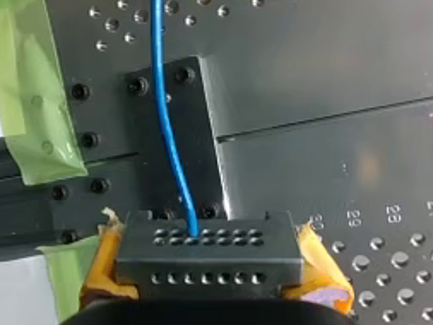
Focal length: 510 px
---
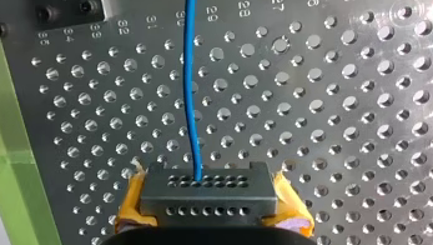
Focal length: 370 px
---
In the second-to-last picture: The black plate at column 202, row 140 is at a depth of 12 inches.
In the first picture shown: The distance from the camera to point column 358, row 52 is 11 inches.
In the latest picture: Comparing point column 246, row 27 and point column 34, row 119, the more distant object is point column 34, row 119.
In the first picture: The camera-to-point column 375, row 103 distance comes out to 11 inches.
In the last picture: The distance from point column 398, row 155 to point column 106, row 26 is 8 inches.
